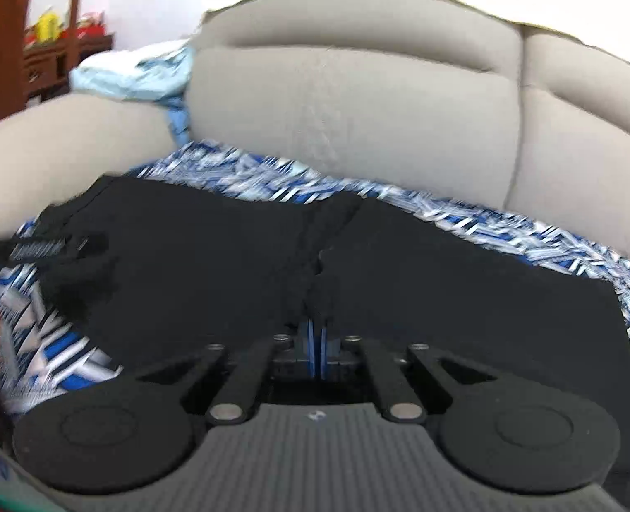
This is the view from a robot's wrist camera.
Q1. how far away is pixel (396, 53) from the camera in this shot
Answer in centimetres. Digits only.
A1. 42.0

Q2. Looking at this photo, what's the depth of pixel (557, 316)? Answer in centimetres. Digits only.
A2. 17.1

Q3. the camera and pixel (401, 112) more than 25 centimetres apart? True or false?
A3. True.

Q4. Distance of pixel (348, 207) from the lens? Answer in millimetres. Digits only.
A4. 284

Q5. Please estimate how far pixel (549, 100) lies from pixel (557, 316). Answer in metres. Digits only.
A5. 0.415

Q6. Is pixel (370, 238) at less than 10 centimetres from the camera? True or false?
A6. False.

